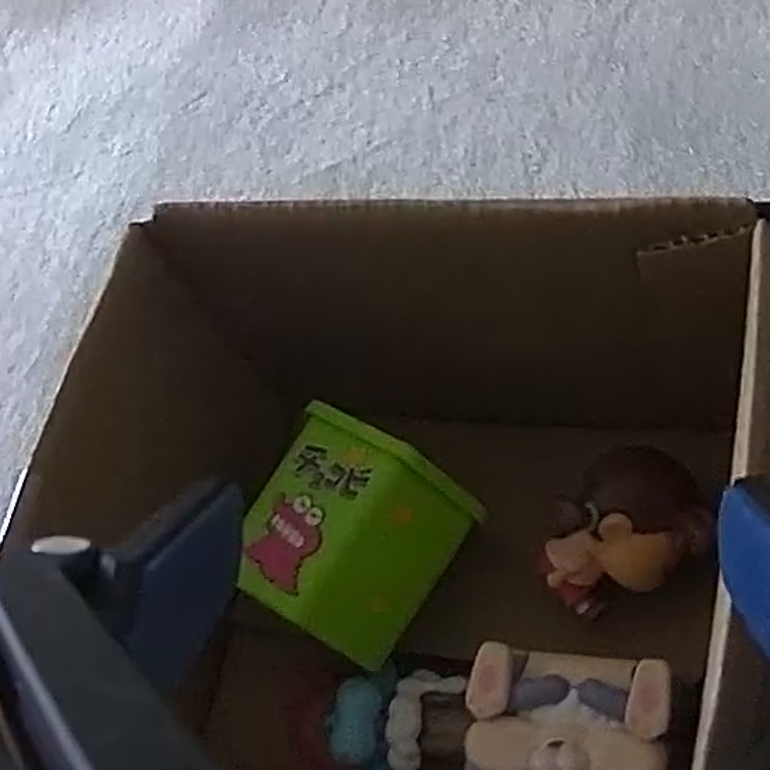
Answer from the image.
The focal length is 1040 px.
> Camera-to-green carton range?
22.6 cm
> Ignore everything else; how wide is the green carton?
4.6 cm
